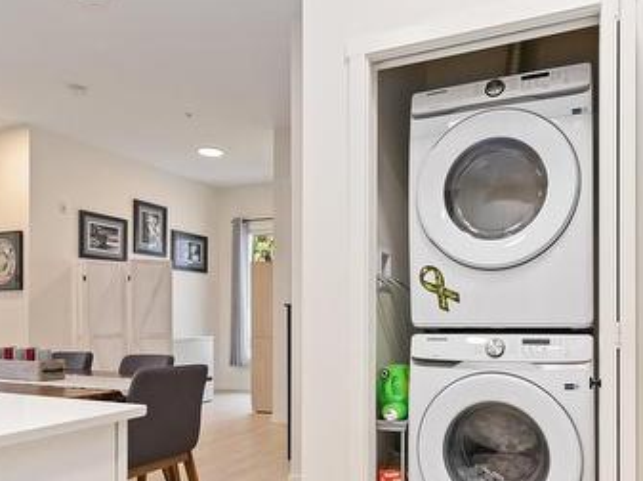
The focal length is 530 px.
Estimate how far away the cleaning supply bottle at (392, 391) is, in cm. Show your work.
Edge pixels: (393, 363), (393, 421)
Actual span ≈ 22.1 cm
Apparent span = 421 − 363 = 58 px
Depth = focal length × actual span / apparent span = 530 × 22.1 / 58 = 201.9 cm
